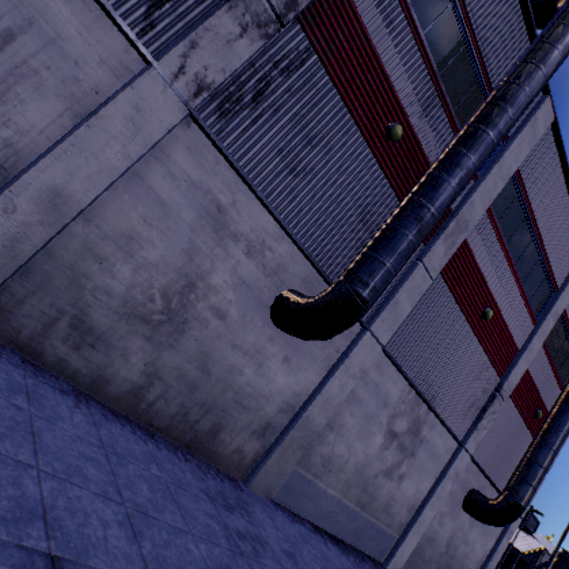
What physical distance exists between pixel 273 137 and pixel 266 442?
287 inches

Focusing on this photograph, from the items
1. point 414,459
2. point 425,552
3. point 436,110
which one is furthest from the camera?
point 425,552

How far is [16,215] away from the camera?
6833 millimetres

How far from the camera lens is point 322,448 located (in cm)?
1232

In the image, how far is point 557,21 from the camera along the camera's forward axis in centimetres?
1054

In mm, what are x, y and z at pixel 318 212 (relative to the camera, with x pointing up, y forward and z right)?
(1708, 10004, 827)

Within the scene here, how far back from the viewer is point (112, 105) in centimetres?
703

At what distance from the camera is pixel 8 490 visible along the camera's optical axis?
14.7ft

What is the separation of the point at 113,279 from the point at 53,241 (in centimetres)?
115

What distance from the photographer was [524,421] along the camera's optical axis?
1915cm

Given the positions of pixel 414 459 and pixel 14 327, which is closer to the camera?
pixel 14 327

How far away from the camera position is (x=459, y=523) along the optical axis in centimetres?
1815

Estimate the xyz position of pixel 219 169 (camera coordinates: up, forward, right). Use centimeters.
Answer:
(228, 847, -124)

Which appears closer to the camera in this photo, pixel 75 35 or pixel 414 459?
pixel 75 35

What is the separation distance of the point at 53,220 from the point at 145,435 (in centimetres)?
436

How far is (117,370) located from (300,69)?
275 inches

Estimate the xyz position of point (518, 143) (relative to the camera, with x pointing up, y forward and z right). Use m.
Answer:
(4.54, 13.09, 7.50)

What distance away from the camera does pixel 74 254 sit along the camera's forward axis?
299 inches

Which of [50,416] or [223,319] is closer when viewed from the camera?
[50,416]

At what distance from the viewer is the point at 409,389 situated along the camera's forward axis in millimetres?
13777

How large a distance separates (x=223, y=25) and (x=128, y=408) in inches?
291

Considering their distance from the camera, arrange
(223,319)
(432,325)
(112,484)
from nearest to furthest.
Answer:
(112,484) < (223,319) < (432,325)

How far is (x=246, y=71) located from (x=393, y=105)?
4025mm
